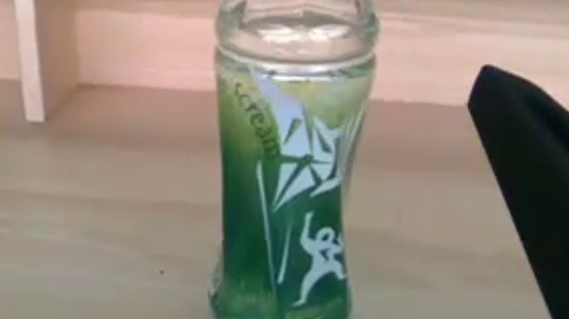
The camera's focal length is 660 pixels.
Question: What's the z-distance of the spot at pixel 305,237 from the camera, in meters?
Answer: 0.307 meters

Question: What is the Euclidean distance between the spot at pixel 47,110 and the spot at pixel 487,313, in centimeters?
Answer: 42.4 centimeters

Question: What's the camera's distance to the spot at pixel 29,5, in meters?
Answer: 0.555 meters

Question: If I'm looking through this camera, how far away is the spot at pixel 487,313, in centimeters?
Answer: 43.6 centimeters

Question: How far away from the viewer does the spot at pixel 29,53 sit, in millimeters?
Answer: 582 millimeters

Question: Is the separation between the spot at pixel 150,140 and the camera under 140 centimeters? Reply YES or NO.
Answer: YES

